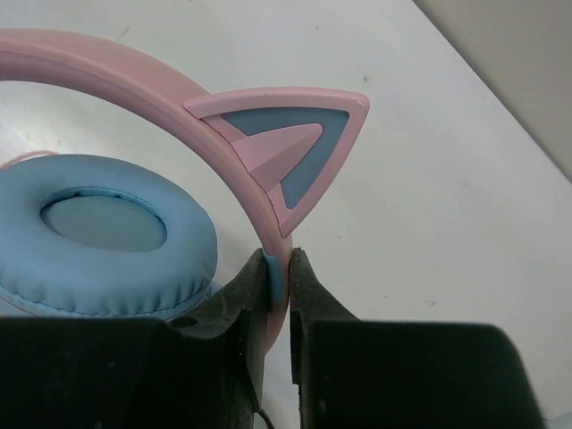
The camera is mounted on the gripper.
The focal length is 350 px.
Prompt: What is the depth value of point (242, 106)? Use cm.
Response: 10.3

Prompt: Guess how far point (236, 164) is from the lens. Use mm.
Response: 110

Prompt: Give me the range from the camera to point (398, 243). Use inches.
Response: 16.0

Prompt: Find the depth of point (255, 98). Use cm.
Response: 10.2

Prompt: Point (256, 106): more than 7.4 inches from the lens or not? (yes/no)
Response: no

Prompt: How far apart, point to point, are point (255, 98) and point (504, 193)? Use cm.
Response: 47.6

